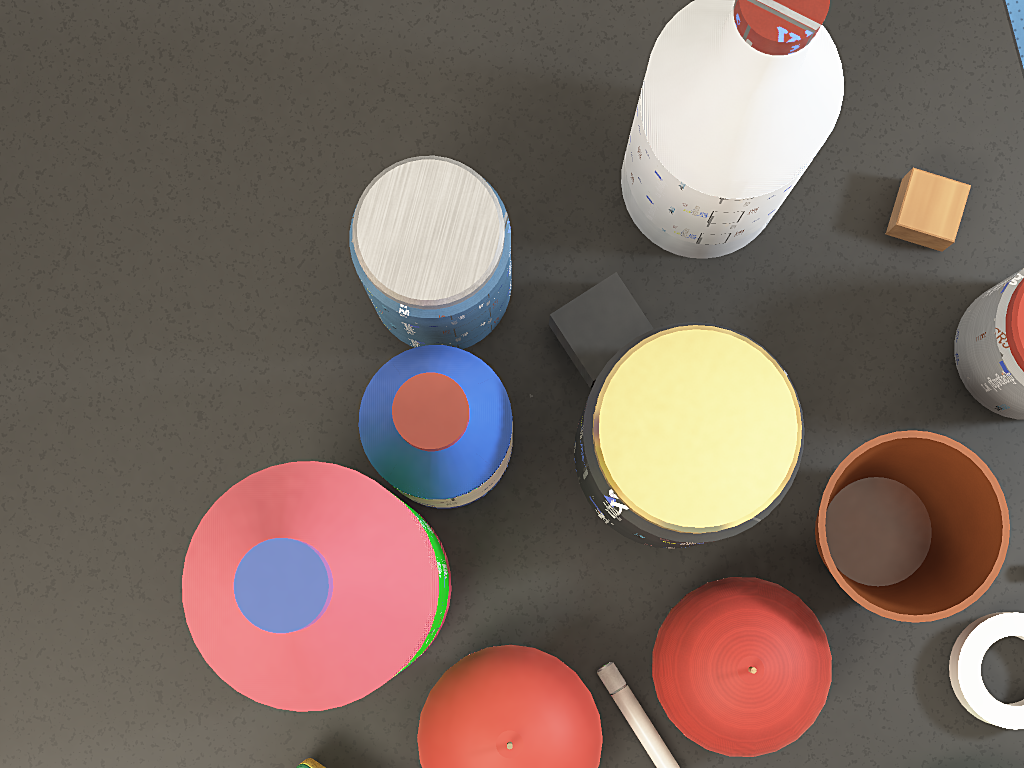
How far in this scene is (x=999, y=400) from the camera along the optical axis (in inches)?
36.28

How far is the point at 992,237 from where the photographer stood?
96.6cm

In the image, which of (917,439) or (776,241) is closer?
(917,439)

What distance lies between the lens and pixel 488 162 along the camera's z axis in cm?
97.0

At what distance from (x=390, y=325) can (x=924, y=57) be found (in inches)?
11.39

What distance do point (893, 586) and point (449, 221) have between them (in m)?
0.284

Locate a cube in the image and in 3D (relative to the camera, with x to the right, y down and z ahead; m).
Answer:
(598,325), at (0.039, -0.027, 0.925)

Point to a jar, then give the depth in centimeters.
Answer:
[688, 436], 80.6 centimeters

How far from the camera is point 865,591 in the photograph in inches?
35.85

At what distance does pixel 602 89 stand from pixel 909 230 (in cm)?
16.0

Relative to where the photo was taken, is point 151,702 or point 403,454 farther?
point 151,702

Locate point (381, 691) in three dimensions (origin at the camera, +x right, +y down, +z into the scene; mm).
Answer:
(-61, 143, 945)

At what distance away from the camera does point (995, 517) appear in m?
0.868

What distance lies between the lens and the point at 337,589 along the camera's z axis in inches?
26.12

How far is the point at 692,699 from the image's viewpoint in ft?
2.890

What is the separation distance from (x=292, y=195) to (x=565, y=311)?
14.7 centimetres

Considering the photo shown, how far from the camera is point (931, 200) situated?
0.939m

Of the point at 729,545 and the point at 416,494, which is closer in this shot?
the point at 416,494

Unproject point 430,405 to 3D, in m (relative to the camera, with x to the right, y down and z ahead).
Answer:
(-0.032, 0.008, 0.792)
